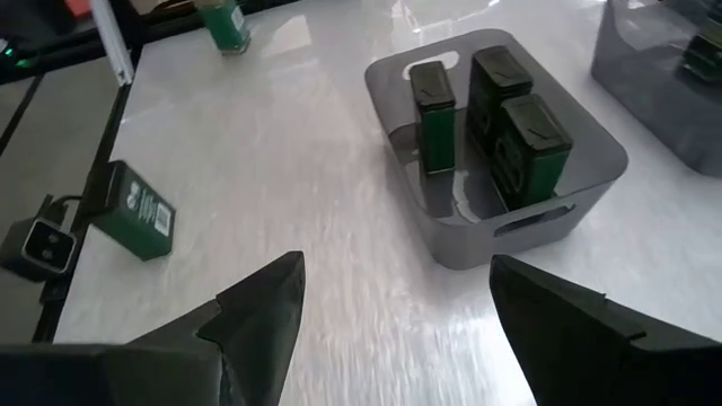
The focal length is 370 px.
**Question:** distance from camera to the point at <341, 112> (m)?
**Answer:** 0.438 metres

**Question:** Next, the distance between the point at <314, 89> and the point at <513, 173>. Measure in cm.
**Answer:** 29.0 centimetres

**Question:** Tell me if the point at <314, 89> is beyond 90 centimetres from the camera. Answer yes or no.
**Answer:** No

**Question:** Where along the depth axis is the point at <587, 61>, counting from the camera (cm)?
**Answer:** 41.6 centimetres

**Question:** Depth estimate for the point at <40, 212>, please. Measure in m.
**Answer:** 0.363 metres

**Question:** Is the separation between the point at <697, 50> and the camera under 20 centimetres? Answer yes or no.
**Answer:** No

